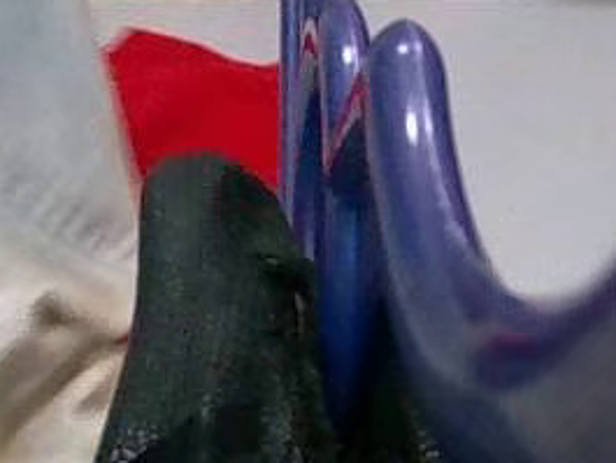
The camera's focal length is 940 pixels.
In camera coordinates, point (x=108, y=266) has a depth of 10.6 in.
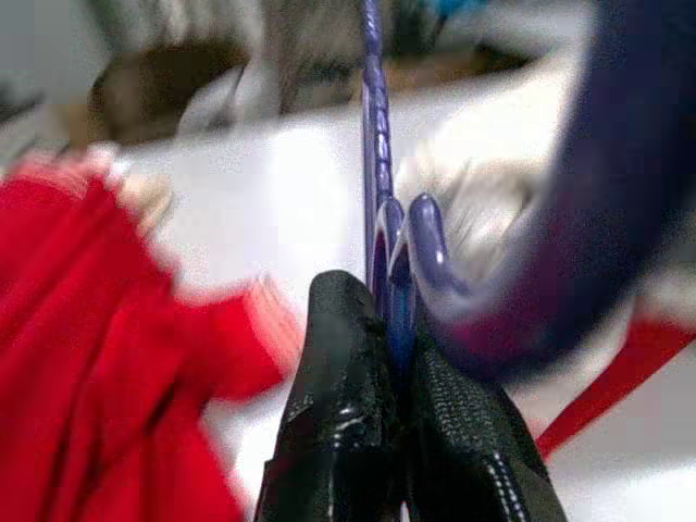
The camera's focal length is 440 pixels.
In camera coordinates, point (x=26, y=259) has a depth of 9.7 in.
